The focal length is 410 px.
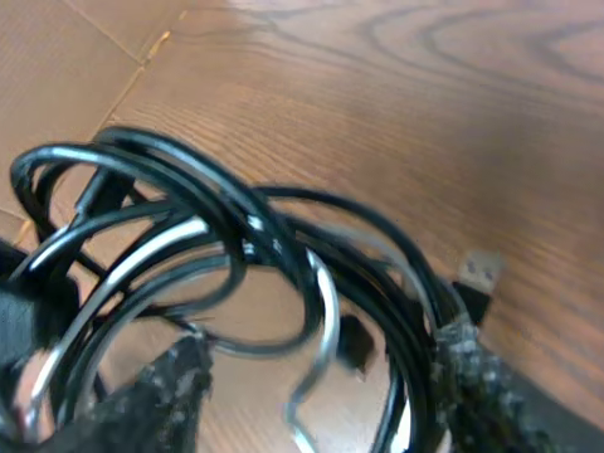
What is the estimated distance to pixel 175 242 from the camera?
0.104 m

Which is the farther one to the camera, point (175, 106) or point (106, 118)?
point (106, 118)

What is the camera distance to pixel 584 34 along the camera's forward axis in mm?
304

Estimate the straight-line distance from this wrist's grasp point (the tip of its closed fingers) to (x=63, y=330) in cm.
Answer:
7.0

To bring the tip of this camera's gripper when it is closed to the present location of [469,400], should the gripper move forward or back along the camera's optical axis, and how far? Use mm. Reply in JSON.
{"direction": "back", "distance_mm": 22}

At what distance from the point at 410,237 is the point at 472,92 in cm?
13.8

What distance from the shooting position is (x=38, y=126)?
2.484ft

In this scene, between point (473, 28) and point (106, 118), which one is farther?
point (106, 118)

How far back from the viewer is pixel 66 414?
0.366 feet

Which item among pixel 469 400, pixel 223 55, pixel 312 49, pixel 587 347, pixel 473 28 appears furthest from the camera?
pixel 223 55

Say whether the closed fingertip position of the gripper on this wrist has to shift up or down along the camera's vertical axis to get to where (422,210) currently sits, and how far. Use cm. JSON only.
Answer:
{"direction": "up", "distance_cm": 4.7}

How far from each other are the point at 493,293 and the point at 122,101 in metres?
0.780

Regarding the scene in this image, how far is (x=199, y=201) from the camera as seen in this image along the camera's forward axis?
9.3cm

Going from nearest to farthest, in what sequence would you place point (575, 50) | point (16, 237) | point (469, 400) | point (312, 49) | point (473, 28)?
1. point (469, 400)
2. point (575, 50)
3. point (473, 28)
4. point (312, 49)
5. point (16, 237)

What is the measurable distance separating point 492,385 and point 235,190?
6.3 cm

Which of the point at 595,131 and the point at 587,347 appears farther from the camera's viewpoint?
the point at 595,131

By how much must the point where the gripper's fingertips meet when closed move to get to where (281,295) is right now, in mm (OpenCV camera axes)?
(-21, 27, 275)

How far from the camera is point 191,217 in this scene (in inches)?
3.88

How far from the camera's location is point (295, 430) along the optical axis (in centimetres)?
30.1

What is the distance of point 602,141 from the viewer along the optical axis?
26.5 cm

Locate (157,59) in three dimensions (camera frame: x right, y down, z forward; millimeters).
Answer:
(-280, -325, 798)

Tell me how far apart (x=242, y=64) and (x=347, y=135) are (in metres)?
0.269

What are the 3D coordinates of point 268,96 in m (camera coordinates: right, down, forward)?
(-0.042, -0.165, 0.517)

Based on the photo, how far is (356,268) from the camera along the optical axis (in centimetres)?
10.4

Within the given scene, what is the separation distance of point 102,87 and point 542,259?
0.815 m

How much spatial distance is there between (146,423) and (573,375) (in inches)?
9.58

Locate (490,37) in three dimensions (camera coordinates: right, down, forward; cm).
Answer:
(16.7, -16.8, 35.5)
